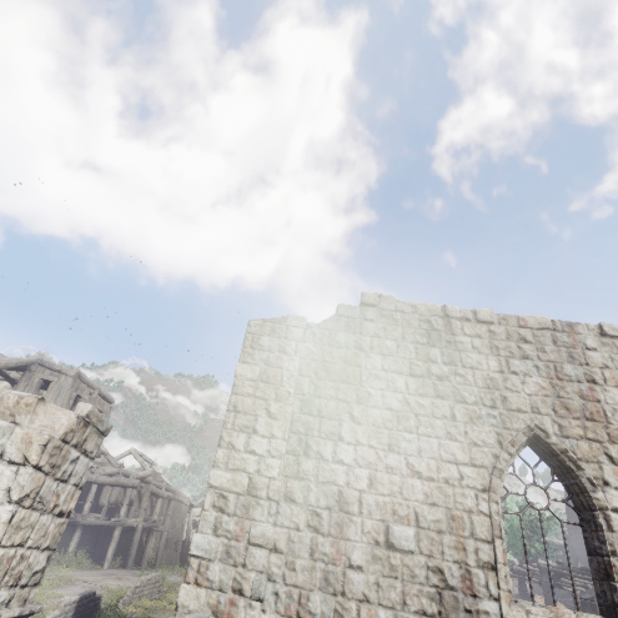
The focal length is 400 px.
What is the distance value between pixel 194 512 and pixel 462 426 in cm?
4575

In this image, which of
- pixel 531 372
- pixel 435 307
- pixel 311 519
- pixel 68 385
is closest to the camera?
pixel 311 519

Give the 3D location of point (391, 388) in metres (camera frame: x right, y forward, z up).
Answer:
(1.76, 8.76, -1.75)

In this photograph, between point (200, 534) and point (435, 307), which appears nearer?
point (200, 534)

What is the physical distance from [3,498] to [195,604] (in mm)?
3835

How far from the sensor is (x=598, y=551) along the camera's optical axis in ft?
24.4

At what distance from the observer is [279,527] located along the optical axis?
7282 millimetres

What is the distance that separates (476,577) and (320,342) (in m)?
5.11

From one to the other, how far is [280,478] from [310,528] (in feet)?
3.25

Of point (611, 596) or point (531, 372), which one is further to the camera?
point (531, 372)

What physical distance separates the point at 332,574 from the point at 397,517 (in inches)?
59.2

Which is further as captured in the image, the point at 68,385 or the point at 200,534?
the point at 68,385

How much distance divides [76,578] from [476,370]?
63.9 feet

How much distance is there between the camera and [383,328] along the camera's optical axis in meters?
9.59

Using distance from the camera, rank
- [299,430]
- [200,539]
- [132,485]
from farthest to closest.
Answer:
1. [132,485]
2. [299,430]
3. [200,539]

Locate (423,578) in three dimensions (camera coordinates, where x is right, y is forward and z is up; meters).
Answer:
(1.93, 6.98, -4.59)

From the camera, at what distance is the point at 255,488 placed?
24.1ft

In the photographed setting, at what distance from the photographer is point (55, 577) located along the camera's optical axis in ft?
55.7

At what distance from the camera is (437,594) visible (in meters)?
6.88

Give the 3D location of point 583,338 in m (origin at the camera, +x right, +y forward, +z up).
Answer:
(6.30, 9.51, -0.71)

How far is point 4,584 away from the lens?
23.1 feet

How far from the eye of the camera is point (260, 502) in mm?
7225

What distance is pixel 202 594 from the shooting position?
646 centimetres
